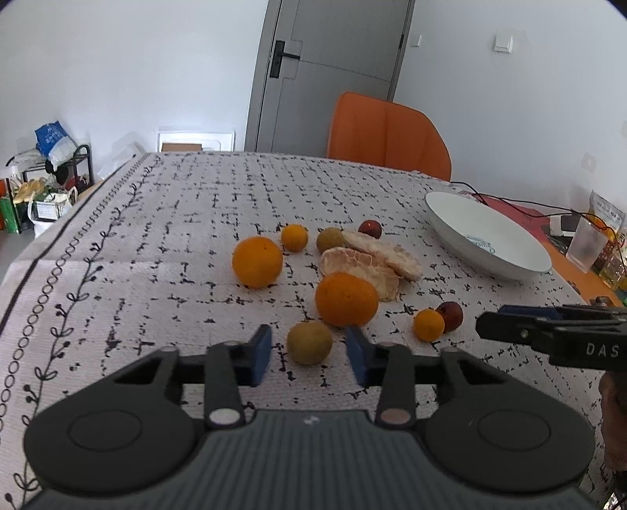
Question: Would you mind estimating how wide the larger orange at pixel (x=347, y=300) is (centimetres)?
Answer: About 4.3 centimetres across.

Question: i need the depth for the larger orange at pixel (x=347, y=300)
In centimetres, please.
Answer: About 18.3 centimetres from the camera.

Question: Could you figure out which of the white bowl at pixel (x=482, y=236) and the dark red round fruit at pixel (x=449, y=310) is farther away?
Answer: I'd go with the white bowl.

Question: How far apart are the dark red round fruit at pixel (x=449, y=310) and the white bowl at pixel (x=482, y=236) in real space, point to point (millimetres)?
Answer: Looks like 245 millimetres.

